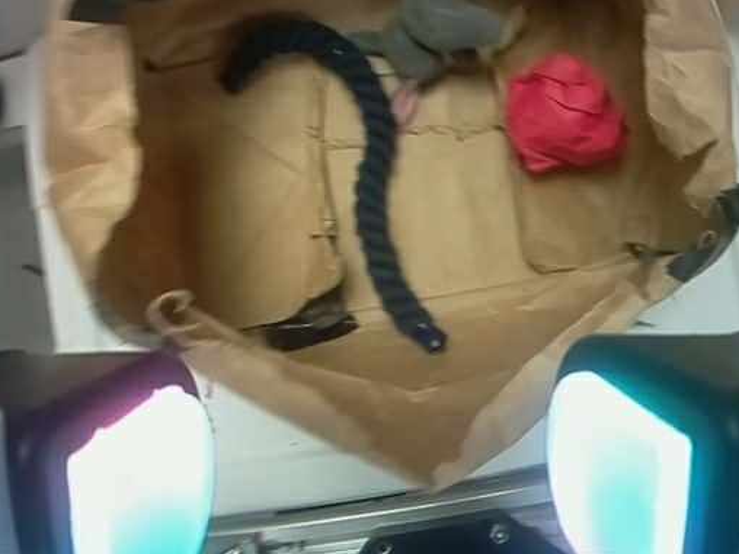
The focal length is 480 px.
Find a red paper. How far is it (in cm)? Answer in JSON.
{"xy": [565, 119], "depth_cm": 21.7}
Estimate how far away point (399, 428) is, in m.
0.15
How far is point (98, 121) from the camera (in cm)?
16.5
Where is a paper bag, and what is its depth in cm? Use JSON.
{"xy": [202, 199], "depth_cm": 26.4}
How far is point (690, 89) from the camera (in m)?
0.16
